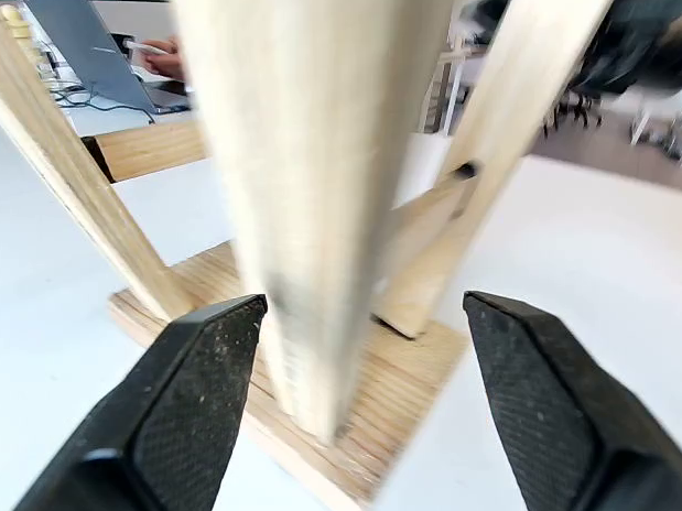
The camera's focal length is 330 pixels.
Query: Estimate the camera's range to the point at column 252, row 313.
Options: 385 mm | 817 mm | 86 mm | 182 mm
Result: 86 mm
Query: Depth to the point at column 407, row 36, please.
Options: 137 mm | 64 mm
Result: 64 mm
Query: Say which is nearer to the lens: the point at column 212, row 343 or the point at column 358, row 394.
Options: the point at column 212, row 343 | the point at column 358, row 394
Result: the point at column 212, row 343
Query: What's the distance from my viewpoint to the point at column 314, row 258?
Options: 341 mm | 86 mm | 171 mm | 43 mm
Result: 86 mm
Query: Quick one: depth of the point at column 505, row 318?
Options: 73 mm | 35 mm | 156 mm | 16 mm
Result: 73 mm
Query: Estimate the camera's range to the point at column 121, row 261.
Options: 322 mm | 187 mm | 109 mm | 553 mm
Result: 187 mm
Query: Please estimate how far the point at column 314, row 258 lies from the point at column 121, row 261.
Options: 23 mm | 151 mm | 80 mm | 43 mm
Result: 151 mm
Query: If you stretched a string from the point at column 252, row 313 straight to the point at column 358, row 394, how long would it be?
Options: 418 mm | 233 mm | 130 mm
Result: 130 mm
